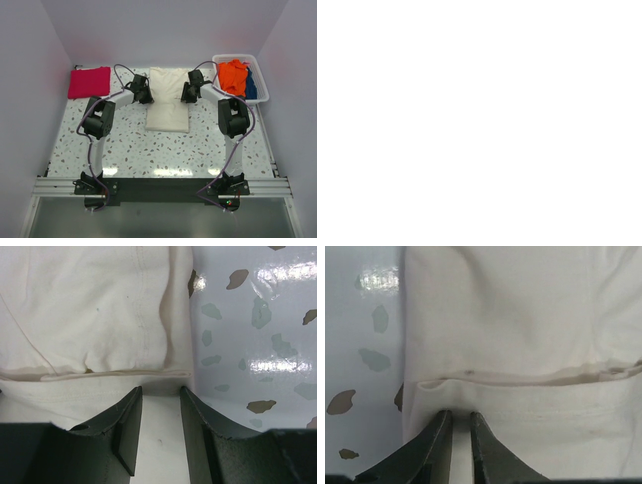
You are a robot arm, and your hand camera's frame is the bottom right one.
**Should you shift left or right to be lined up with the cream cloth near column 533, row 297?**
right

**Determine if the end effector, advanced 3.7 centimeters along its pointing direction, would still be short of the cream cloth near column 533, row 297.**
yes

